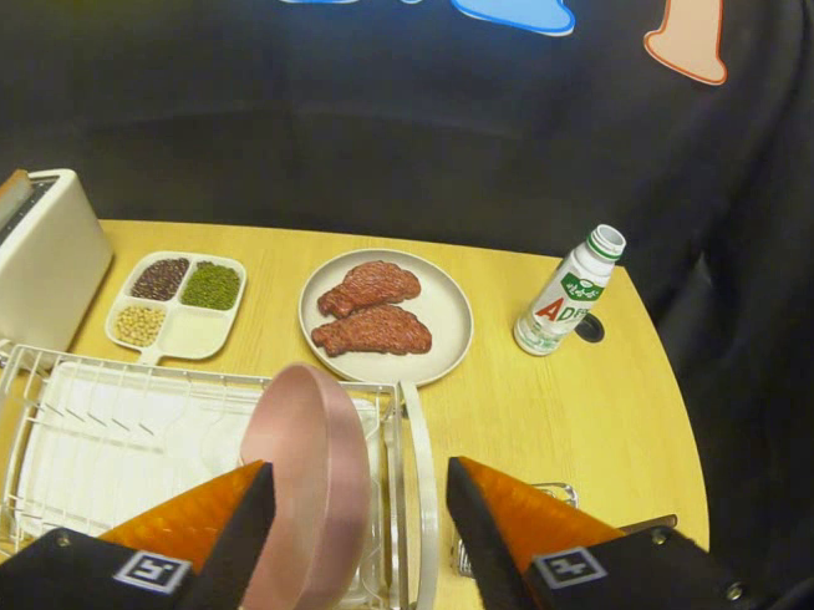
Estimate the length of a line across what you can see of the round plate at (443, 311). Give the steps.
True size: about 20.0 cm
Edges: (298, 310), (472, 321)
Size in pixels = sqrt((472 - 298)^2 + (321 - 310)^2) = 174 px
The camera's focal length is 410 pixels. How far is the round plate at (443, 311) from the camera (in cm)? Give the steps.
Distance = focal length * true size / size in pixels = 410 * 20.0 / 174 = 47.1 cm
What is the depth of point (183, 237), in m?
0.546
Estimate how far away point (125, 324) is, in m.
0.411
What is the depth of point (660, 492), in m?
0.327
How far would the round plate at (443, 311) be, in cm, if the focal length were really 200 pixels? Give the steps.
Distance = focal length * true size / size in pixels = 200 * 20.0 / 174 = 23.0 cm
